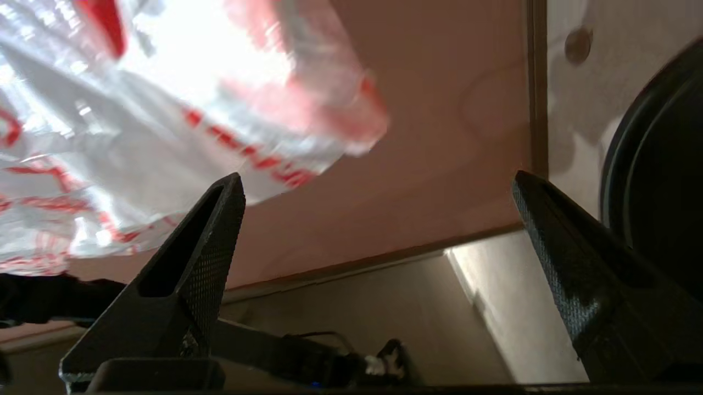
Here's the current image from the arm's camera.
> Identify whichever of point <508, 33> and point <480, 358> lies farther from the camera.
point <480, 358>
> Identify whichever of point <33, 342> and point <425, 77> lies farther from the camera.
point <33, 342>
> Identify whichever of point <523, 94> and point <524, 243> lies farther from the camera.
point <524, 243>
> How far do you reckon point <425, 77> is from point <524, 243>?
507 millimetres
